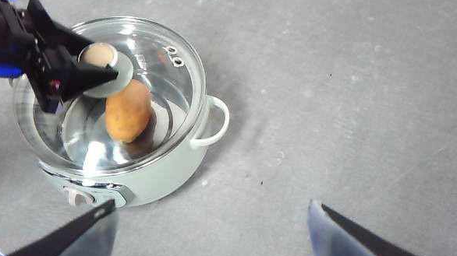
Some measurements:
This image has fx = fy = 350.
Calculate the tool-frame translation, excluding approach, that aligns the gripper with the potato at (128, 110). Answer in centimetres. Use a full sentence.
The alignment correction needed for the potato at (128, 110) in gripper coordinates is 11.2 cm to the left and 5.9 cm down.
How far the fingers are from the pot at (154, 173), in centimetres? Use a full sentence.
The gap from the gripper tips to the pot at (154, 173) is around 29.7 cm.
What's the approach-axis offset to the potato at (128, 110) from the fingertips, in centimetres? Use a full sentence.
Projected onto the approach axis, the distance from the fingertips to the potato at (128, 110) comes to 33.3 cm.
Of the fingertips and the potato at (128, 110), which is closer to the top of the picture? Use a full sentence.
The potato at (128, 110) is nearer the top of the picture than the fingertips.
